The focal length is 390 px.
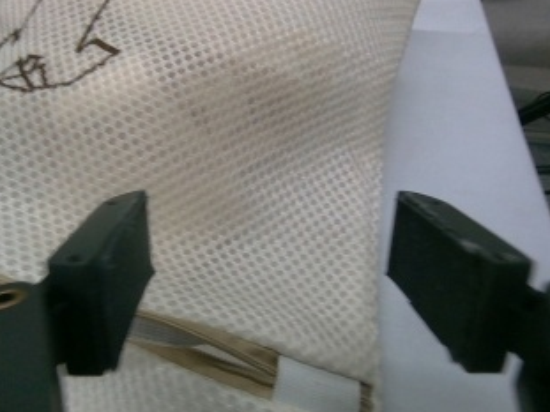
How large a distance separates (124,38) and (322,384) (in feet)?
0.517

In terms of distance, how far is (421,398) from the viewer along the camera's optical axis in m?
0.125

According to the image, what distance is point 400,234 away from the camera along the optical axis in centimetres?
10.1

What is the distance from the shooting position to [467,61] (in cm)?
25.6

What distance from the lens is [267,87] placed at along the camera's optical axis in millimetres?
167

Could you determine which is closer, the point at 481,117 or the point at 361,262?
the point at 361,262

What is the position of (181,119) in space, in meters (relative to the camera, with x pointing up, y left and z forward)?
(0.036, 0.039, 0.156)

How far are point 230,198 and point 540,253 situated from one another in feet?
0.410

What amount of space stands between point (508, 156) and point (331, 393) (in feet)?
0.483

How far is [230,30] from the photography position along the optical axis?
6.56 inches

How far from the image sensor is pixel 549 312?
66mm

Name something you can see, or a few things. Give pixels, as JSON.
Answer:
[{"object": "zipper band", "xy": [211, 345]}]

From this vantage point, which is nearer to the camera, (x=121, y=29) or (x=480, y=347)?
(x=480, y=347)

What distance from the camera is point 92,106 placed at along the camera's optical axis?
0.148 metres

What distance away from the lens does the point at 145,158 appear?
151mm

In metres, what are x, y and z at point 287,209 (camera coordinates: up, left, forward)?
(-0.001, -0.005, 0.165)

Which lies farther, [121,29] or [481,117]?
[481,117]

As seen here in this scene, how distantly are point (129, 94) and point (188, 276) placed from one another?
3.02 inches
